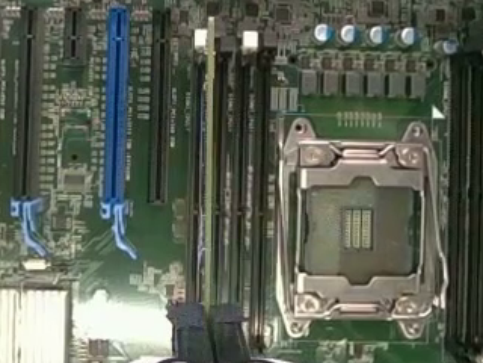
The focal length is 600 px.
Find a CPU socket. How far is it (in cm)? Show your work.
Position in the image: (356, 233)
Edge pixels: (359, 318), (362, 142)
Size in pixels = √((362 − 359)² + (318 − 142)²) = 176 px
Actual size ≈ 8.3 cm
Distance from the camera = focal length × actual size / size in pixels = 600 × 8.3 / 176 = 28.3 cm
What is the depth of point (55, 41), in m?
0.282
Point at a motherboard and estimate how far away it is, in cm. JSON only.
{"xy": [136, 120], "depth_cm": 28.1}
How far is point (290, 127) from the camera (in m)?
0.283
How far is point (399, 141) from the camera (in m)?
0.283
